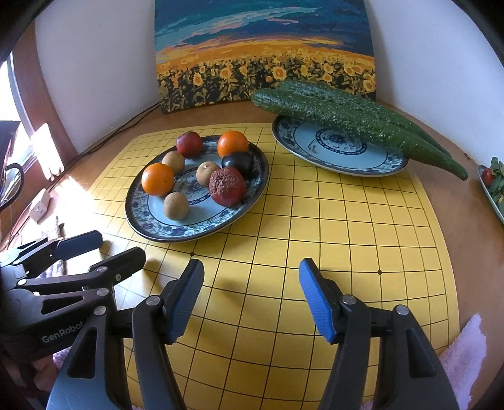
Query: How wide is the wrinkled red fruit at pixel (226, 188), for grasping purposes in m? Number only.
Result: 0.029
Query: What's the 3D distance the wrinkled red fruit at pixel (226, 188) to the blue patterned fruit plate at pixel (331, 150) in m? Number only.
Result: 0.135
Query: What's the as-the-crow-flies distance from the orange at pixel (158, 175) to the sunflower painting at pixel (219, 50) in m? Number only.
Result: 0.330
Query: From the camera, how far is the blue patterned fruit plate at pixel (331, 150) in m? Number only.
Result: 0.201
